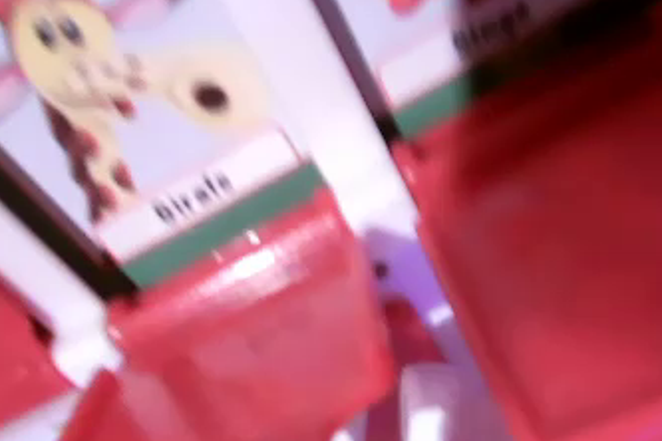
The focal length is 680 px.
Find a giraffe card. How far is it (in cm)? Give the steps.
Position in the image: (86, 50)
Endpoints: (11, 164), (219, 0)
Span in the image = sqrt((219 - 11)^2 + (164 - 0)^2) = 265 px
True span: about 2.4 cm
Depth = focal length * true span / span in the image = 680 * 2.4 / 265 = 6.2 cm
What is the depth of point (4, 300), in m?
0.064
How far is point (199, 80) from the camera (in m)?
0.060
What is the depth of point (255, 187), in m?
0.067
